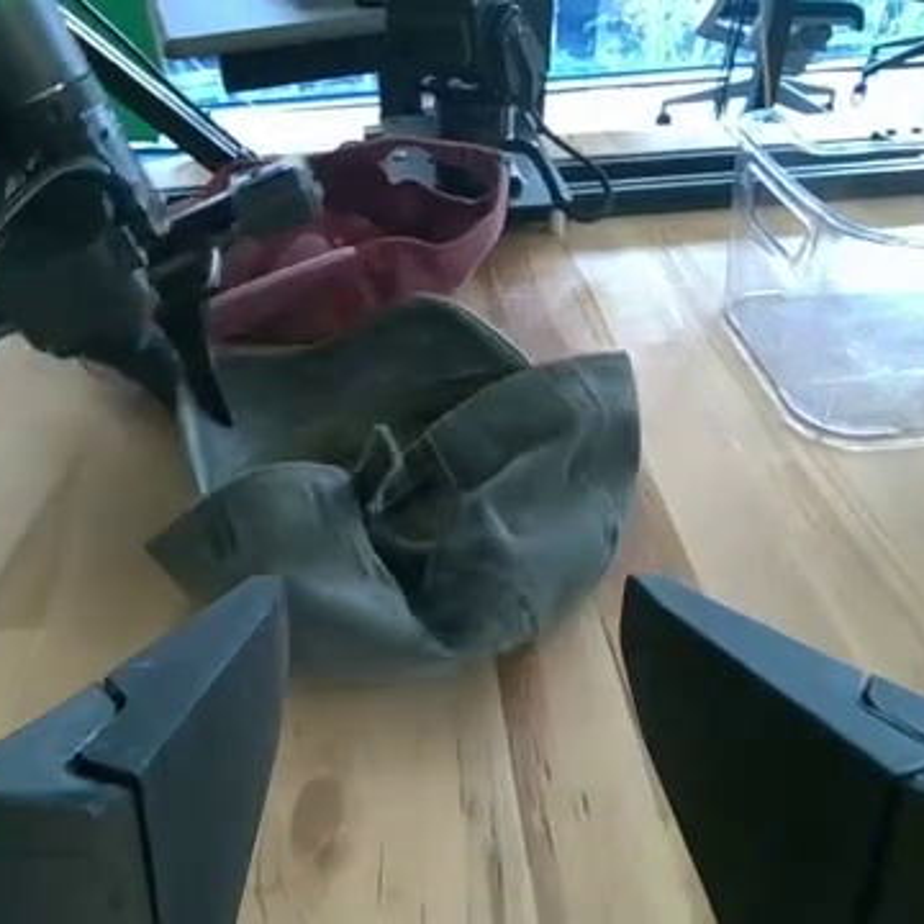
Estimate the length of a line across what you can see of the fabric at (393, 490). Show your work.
Physical size ~ 19.2 cm
Edges: (188, 441), (617, 545)
Size in pixels = sqrt((617 - 188)**2 + (545 - 441)**2) = 441 px
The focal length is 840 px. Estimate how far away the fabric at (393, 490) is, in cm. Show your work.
Depth = focal length * physical size / size in pixels = 840 * 19.2 / 441 = 36.6 cm
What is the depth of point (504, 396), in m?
0.34
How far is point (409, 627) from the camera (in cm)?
29.5
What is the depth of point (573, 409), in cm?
33.2
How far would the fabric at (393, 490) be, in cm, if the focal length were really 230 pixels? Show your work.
Depth = focal length * physical size / size in pixels = 230 * 19.2 / 441 = 10.0 cm
